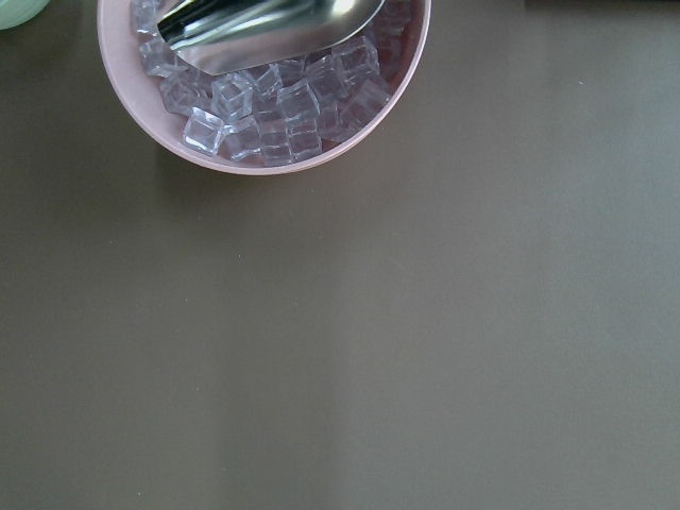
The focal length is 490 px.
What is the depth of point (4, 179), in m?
0.405
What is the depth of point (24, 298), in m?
0.400
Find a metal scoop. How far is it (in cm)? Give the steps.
Pixel: (220, 36)
Edges: (163, 37), (349, 37)
Span in the image = 349 - 163 = 186 px
Real span ≈ 12.6 cm
Depth = focal length · real span / span in the image = 490 · 12.6 / 186 = 33.2 cm
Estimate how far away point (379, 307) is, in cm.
38.1
